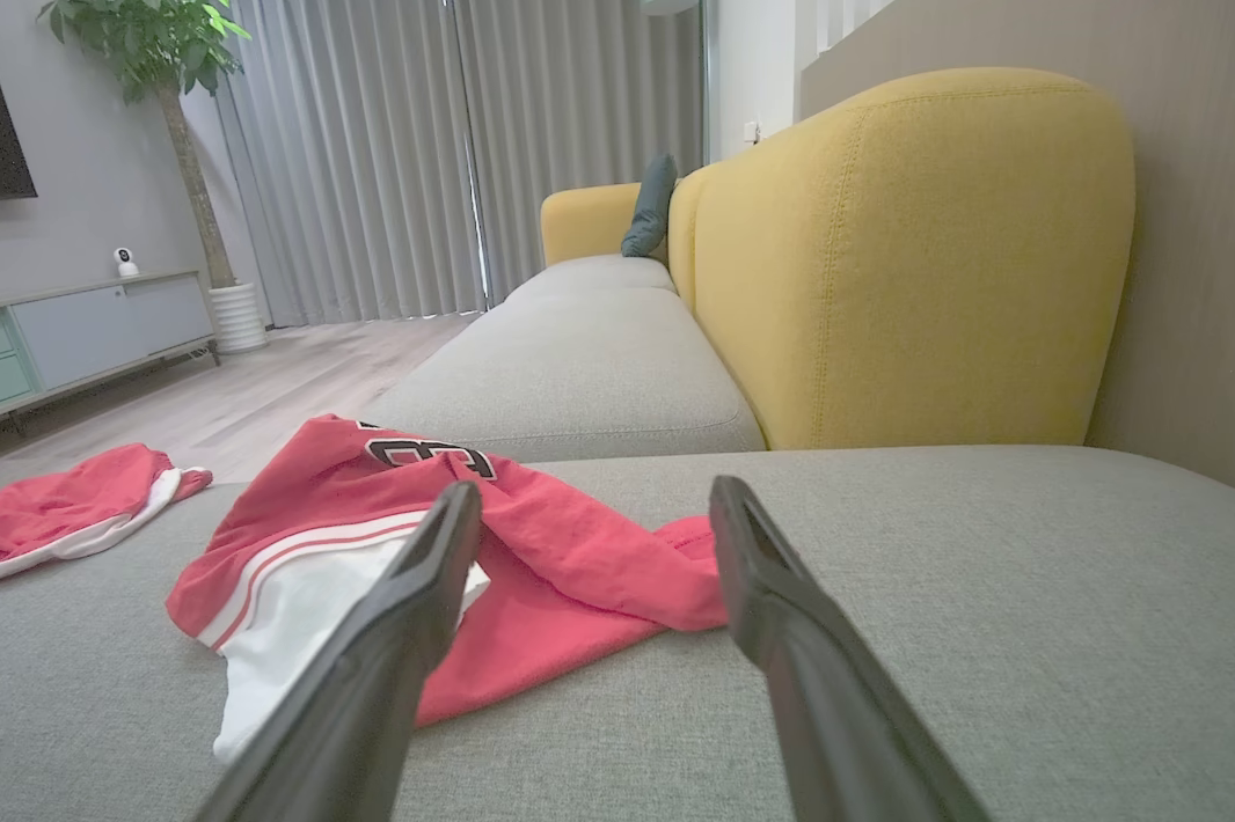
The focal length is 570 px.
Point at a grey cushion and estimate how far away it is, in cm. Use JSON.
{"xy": [578, 378], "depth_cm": 78.4}
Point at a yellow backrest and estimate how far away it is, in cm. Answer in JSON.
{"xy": [913, 229], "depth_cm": 51.7}
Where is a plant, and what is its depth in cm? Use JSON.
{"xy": [155, 30], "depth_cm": 261.2}
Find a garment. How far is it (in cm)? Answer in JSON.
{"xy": [58, 516], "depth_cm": 46.2}
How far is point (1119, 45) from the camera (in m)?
0.53
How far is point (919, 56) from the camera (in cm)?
92.3
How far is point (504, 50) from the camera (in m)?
3.33
